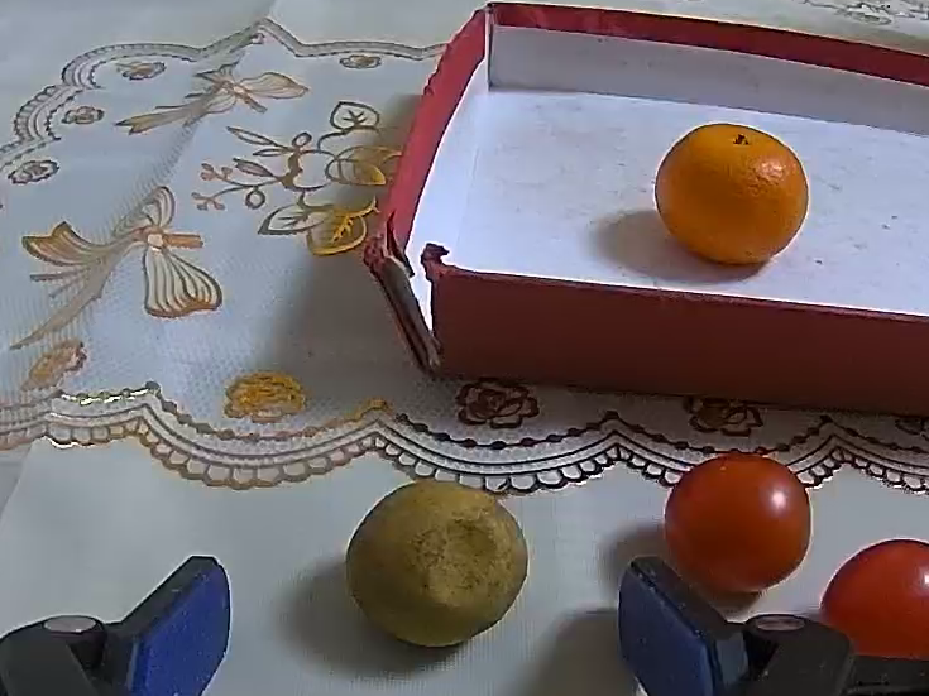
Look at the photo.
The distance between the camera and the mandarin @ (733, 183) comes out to 24.2cm.
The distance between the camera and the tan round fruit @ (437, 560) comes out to 14.8cm.
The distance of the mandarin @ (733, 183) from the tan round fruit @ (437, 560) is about 14.5cm.
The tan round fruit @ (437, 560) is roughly 2.9cm across.
